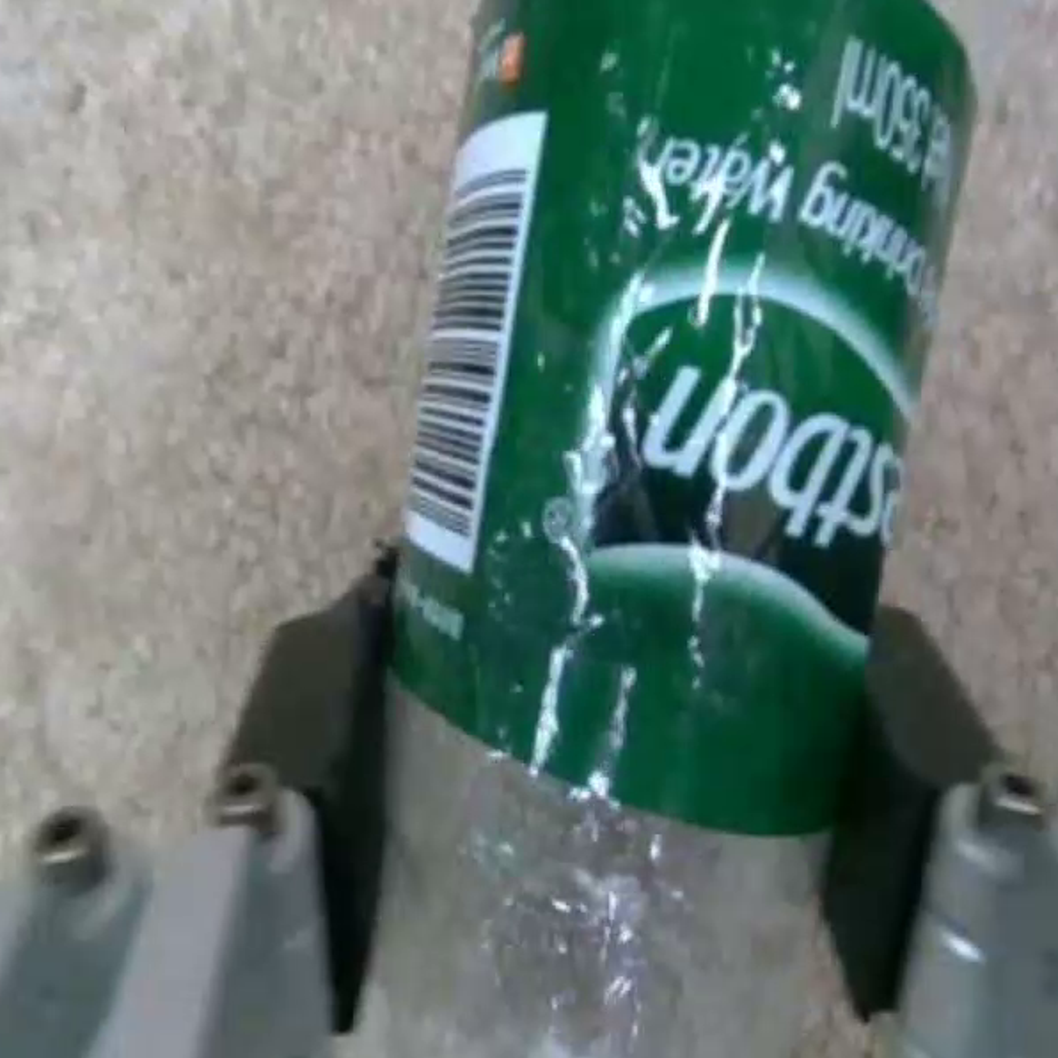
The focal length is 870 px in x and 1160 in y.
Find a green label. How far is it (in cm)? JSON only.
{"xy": [710, 171], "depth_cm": 8.4}
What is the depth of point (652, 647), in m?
0.088
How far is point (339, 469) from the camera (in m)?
0.139
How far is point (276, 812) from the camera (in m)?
0.085
